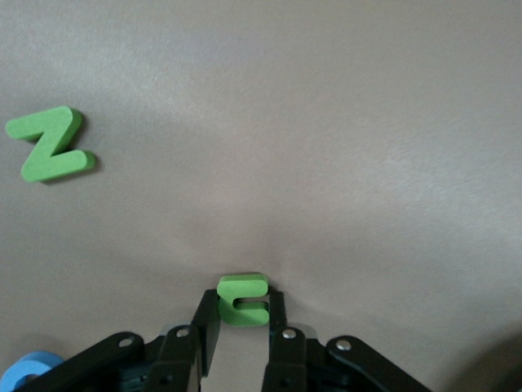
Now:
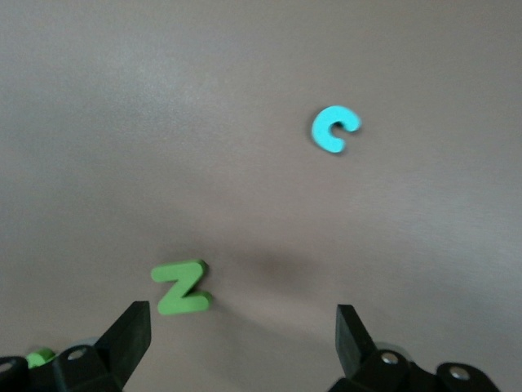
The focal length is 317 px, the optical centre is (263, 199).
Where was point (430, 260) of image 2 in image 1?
[359, 79]
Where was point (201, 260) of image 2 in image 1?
[73, 108]
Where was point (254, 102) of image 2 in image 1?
out of view
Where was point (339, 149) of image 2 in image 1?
out of view
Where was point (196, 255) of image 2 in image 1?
[68, 104]
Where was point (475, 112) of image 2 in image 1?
out of view
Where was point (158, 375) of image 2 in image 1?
[41, 270]
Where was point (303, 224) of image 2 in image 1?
[200, 48]
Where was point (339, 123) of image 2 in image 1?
out of view
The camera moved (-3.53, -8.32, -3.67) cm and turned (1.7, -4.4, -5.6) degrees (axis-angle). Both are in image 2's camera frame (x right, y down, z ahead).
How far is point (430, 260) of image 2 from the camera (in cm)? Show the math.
Same point in image 1: (359, 79)
Lens distortion: small
Without the rotation = (359, 79) rotated by (-1.7, 4.4, 5.6) degrees = (396, 98)
Disparity in y = 98 - 260 = -162 px
Pixels from centre = 98 - 199 = -101 px
Depth = (focal length * move down - pixels from centre * move ahead) / disparity = (317 * (-8.32) - (-101) * (-3.67)) / (-162) = (-2637.44 - 370.67) / (-162) = -3008.11 / (-162) = 18.6 cm
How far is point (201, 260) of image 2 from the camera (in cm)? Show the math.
Same point in image 1: (73, 108)
Lens distortion: small
Without the rotation = (73, 108) rotated by (-1.7, 4.4, 5.6) degrees = (115, 105)
Disparity in y = 105 - 260 = -155 px
Pixels from centre = 105 - 199 = -94 px
Depth = (focal length * move down - pixels from centre * move ahead) / disparity = (317 * (-8.32) - (-94) * (-3.67)) / (-155) = (-2637.44 - 344.98) / (-155) = -2982.42 / (-155) = 19.2 cm
